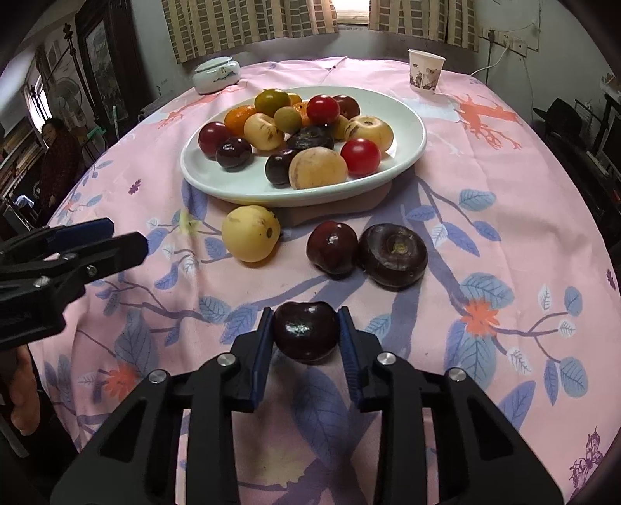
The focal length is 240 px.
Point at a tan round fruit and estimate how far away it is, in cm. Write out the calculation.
Location: (315, 167)
Opposite edges: (288, 171), (346, 162)
Size in the image = sqrt((346 - 288)**2 + (171 - 162)**2) = 59 px
Actual size ~ 4.1 cm
Distance = focal length * actual size / size in the image = 240 * 4.1 / 59 = 16.7 cm
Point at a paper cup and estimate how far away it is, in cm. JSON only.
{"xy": [425, 65], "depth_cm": 29.1}
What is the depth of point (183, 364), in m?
0.12
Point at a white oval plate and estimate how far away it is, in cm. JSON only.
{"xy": [227, 183], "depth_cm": 20.8}
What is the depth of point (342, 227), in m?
0.14
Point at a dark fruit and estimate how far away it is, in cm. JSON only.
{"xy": [391, 253], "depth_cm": 13.1}
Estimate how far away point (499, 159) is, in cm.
19.7
